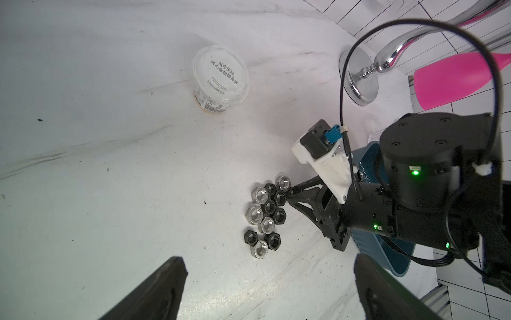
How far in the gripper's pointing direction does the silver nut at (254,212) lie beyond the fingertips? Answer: 0.15 m
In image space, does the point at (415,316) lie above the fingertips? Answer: No
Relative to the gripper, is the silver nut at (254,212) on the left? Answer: Yes
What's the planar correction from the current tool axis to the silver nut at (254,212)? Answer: Left by 0.01 m, then down by 0.10 m
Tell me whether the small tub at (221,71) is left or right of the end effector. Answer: Left
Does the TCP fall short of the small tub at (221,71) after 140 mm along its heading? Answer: Yes
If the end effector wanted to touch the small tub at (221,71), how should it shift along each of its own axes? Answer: Left by 0.05 m, then up by 0.08 m, then forward by 0.18 m
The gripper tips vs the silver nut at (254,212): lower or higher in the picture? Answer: Lower
